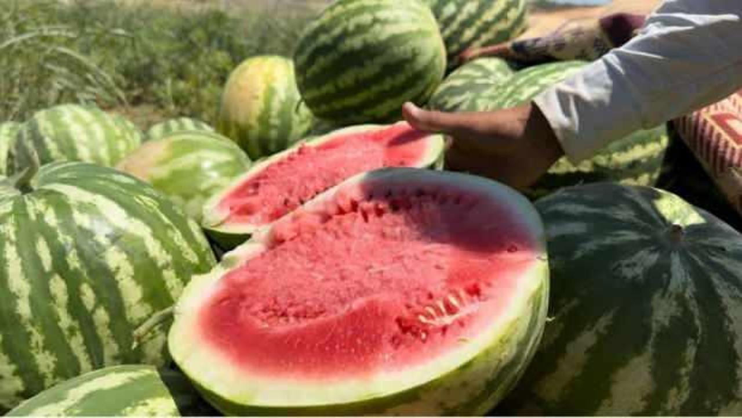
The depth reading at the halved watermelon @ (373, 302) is 38.9 inches.
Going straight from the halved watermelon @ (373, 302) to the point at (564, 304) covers 7.9 inches.
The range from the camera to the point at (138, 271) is 46.4 inches.
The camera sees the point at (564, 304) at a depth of 43.1 inches.
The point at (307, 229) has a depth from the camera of 43.5 inches.
